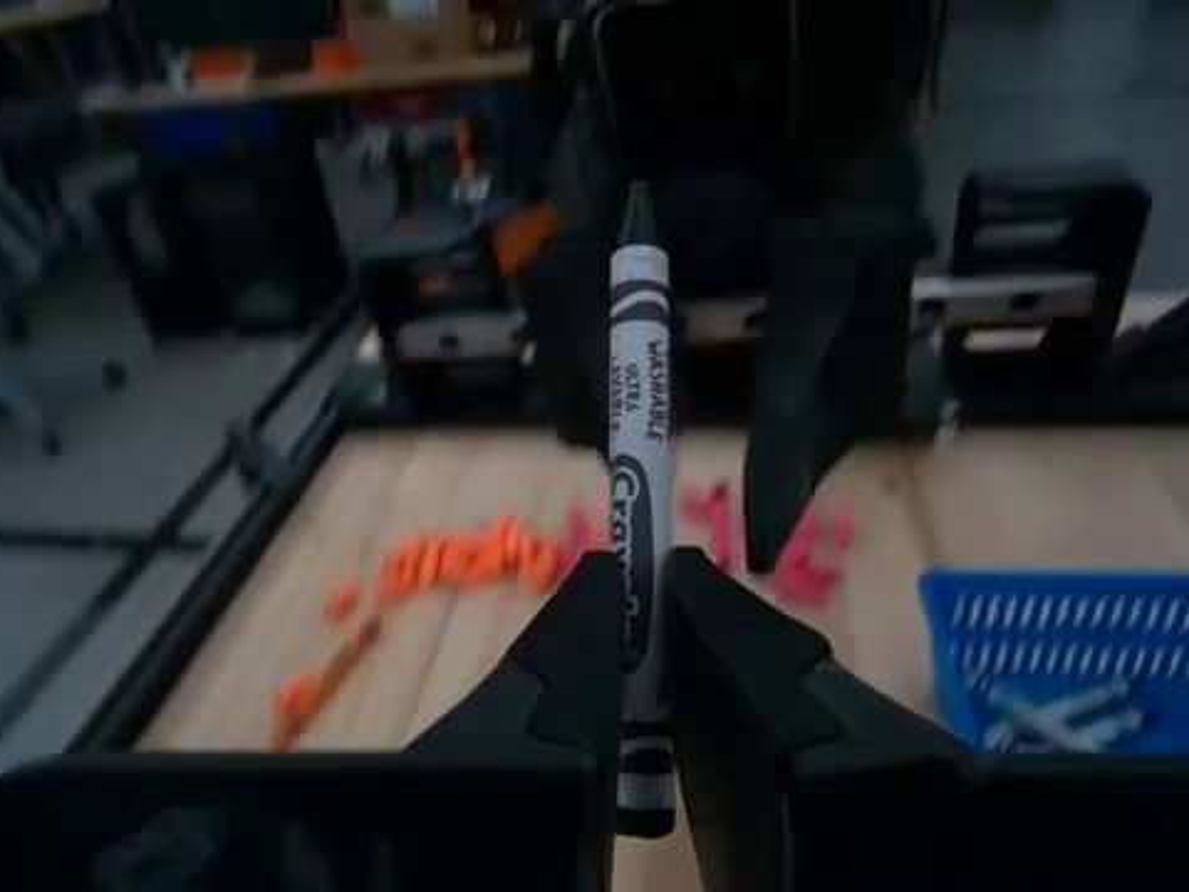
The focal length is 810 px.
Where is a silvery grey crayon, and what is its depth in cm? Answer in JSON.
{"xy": [640, 263], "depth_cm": 11.4}
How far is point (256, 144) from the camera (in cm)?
271.7
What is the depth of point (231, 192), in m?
2.52
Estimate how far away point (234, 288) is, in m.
2.71
